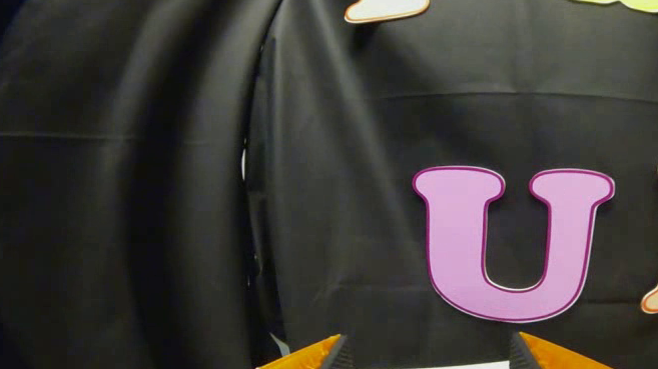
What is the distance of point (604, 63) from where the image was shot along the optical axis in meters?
0.314

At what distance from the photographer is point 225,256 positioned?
0.488 metres

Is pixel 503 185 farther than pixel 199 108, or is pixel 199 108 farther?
pixel 199 108

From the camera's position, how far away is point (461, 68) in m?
0.452

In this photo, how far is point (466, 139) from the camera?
1.463 ft

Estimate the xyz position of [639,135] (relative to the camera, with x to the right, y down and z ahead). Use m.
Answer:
(0.422, -0.088, 0.286)

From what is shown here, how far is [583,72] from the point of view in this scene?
0.336 meters

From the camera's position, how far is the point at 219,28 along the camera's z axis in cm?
50.7

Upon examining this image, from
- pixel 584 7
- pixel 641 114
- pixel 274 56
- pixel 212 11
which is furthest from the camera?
pixel 274 56

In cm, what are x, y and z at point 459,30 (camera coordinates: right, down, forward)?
(19.9, -30.4, 45.6)

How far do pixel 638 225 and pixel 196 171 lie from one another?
0.666 m

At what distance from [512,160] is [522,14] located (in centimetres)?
29.3

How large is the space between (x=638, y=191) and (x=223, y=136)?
64.6 centimetres

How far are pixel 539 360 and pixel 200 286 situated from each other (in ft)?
1.556

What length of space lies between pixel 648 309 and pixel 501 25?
585 millimetres

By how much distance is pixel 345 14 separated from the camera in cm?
59.2

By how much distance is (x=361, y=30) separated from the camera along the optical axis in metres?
0.566

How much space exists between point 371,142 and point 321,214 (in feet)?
0.522

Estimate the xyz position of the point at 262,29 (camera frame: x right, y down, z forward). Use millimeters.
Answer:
(-158, -346, 574)

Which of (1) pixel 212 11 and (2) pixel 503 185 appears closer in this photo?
(2) pixel 503 185

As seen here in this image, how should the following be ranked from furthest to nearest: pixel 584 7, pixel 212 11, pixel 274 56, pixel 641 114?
pixel 274 56
pixel 212 11
pixel 584 7
pixel 641 114

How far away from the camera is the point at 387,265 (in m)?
0.492

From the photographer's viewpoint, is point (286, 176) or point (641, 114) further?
point (286, 176)
